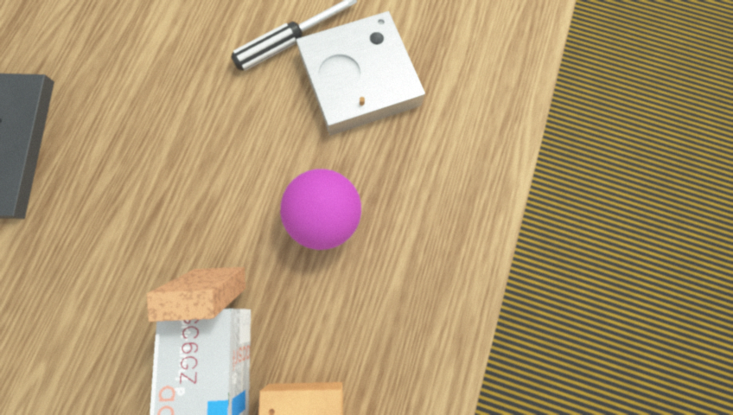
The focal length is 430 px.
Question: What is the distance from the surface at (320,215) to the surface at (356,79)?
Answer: Roughly 0.15 m.

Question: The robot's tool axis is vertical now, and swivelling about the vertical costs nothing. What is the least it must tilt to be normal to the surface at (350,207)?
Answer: Roughly 50°.

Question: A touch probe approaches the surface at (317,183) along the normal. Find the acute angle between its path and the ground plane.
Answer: Roughly 67°.

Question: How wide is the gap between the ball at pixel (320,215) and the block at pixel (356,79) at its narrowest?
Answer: Roughly 0.05 m.

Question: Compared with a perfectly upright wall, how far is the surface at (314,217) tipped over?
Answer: Roughly 66°.

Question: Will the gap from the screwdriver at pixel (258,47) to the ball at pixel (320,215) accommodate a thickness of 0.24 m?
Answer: No.

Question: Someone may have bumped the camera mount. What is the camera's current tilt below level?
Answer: Roughly 76°.

